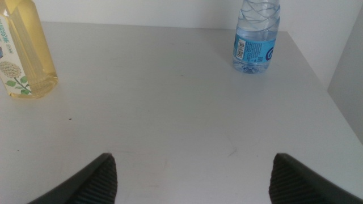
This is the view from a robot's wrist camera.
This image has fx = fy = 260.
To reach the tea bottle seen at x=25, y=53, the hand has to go left.
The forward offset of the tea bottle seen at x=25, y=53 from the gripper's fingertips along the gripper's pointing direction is 244 millimetres.
